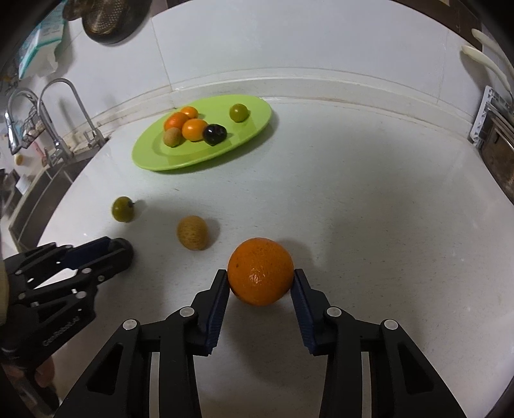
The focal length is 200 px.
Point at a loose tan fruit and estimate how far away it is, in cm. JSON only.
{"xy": [192, 232], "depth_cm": 14.4}
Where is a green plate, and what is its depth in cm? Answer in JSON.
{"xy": [251, 128], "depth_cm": 23.2}
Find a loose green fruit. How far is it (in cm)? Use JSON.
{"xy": [122, 209], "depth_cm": 17.2}
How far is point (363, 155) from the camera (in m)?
0.208
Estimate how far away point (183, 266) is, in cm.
15.0
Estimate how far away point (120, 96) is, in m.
0.350
